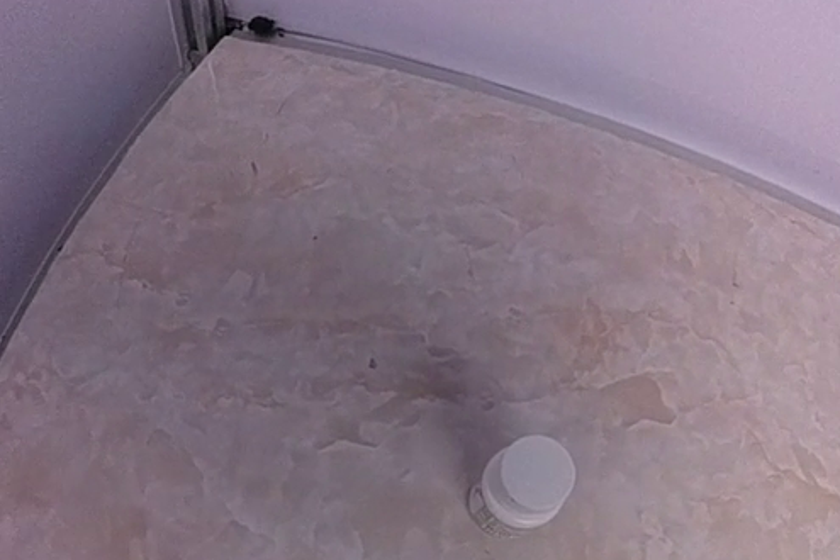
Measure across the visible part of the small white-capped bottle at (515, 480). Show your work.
Real span: about 3.2 cm
Edge pixels: (492, 457), (552, 517)
Span in pixels = sqrt((552 - 492)^2 + (517 - 457)^2) = 85 px
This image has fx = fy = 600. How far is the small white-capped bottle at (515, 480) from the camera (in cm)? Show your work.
Depth = focal length * real span / span in pixels = 600 * 3.2 / 85 = 22.6 cm
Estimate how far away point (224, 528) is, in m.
0.24
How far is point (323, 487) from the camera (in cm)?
25.5
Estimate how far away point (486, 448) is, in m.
0.28
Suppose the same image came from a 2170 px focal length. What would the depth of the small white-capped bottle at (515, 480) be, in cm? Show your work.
Depth = focal length * real span / span in pixels = 2170 * 3.2 / 85 = 81.7 cm
